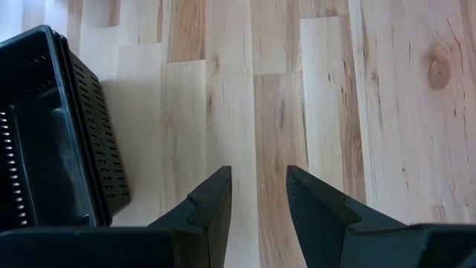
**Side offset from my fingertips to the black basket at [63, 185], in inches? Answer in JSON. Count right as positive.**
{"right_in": -7}

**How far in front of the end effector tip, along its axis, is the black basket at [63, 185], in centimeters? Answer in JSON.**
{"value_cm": 9}

